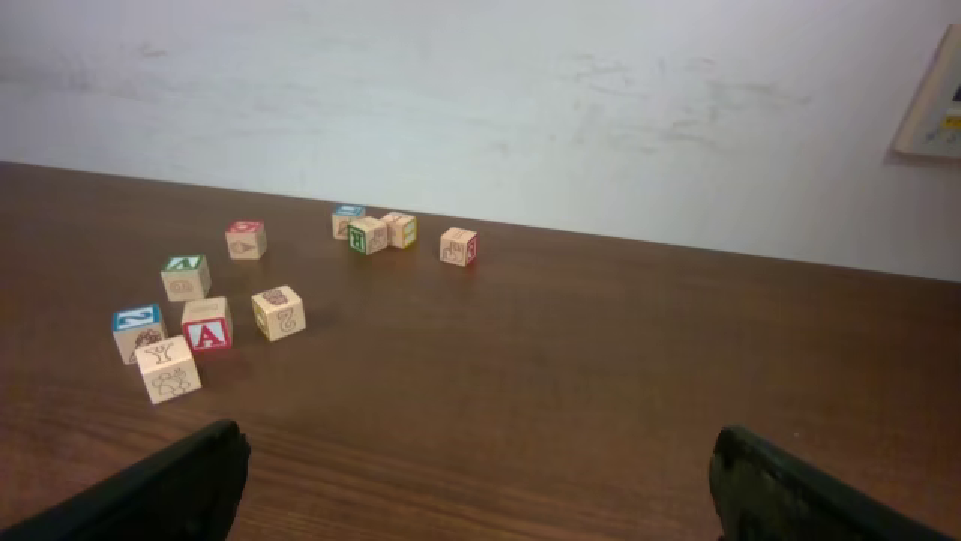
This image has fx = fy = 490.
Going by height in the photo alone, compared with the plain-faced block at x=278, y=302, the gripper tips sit lower.
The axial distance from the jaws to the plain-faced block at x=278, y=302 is 27.1 centimetres.
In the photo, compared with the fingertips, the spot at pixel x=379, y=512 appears lower.
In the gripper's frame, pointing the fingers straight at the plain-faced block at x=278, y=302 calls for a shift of 16.0 centimetres left and 11.6 centimetres down.
